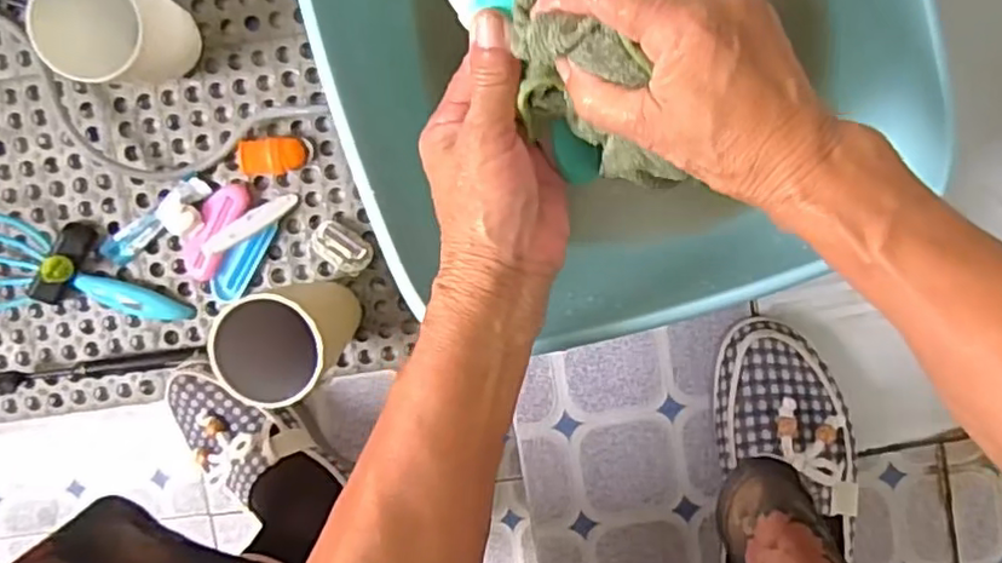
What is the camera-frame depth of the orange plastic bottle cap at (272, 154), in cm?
58.7
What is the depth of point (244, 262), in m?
0.594
